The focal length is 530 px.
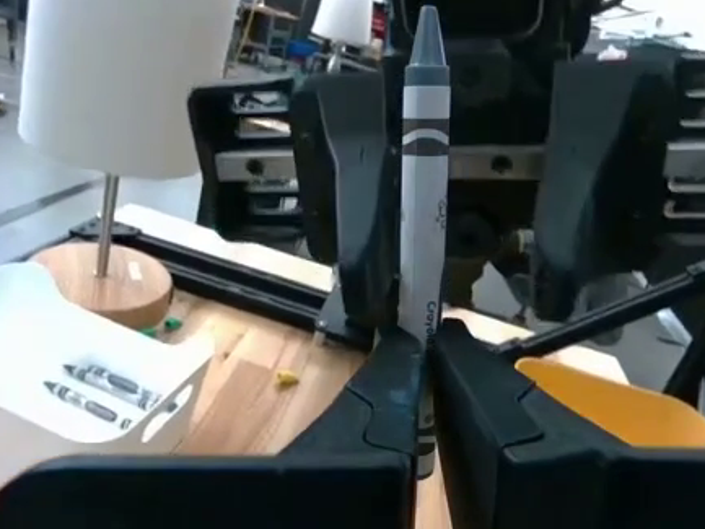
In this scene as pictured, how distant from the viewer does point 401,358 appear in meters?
0.085

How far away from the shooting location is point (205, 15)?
42.6 centimetres

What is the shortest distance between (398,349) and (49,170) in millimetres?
3523

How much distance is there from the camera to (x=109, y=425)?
421mm

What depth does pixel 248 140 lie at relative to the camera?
0.183 metres

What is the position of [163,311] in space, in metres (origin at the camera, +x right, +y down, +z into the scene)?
(-0.199, 0.050, 0.565)

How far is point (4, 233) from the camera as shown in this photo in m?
2.373

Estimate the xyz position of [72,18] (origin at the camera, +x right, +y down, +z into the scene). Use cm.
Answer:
(-21.2, -18.6, 40.2)

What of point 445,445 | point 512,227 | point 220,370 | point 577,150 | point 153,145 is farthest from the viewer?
point 220,370

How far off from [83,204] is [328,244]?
3.028 meters

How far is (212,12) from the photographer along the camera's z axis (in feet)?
1.409

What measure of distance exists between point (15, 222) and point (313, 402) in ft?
8.247

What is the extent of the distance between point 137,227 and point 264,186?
0.590 meters

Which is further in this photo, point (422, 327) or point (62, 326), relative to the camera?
point (62, 326)

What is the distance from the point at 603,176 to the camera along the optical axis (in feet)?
0.396

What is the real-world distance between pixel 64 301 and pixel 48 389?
0.073m

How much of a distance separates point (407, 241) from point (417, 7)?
0.338ft

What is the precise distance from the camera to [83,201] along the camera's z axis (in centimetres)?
287.0

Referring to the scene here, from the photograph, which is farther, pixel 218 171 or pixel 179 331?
pixel 179 331

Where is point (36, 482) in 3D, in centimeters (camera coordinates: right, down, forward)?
(-2.1, 1.4, 3.6)

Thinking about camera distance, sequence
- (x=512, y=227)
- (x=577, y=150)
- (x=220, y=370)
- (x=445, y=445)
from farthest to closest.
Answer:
(x=220, y=370)
(x=512, y=227)
(x=577, y=150)
(x=445, y=445)

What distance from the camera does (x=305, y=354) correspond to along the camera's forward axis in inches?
22.97

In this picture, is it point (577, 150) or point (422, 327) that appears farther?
point (577, 150)
